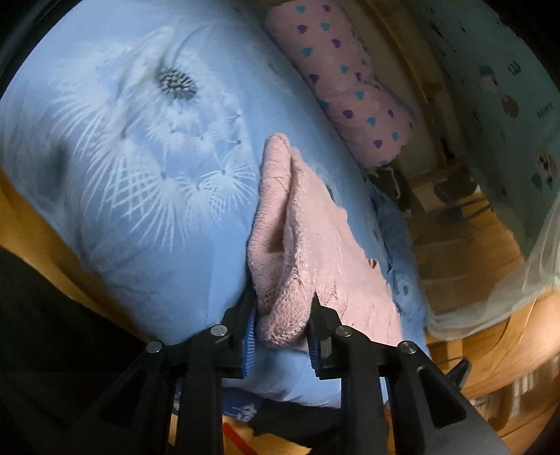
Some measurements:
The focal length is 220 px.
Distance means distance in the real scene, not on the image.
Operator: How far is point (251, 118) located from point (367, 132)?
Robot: Roughly 74.8 centimetres
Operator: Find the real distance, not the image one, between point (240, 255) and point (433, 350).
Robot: Roughly 106.7 centimetres
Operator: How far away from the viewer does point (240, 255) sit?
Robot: Roughly 11.8 centimetres
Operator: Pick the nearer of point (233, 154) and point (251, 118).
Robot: Point (233, 154)
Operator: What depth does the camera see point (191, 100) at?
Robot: Roughly 11.6 centimetres
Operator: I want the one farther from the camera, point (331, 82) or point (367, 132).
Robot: Point (367, 132)
